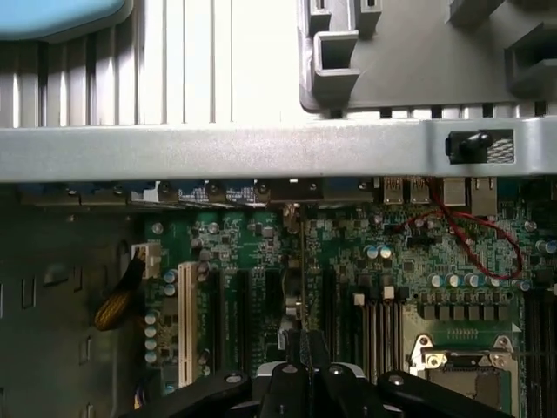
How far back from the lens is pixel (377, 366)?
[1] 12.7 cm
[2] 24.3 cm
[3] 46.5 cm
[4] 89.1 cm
2
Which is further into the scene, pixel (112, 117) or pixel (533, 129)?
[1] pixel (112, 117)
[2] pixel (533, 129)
1
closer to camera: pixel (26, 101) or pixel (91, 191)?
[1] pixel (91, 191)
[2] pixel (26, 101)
1
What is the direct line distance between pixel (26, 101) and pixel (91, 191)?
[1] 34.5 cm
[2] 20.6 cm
2
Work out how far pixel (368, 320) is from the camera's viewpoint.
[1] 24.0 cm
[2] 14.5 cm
1
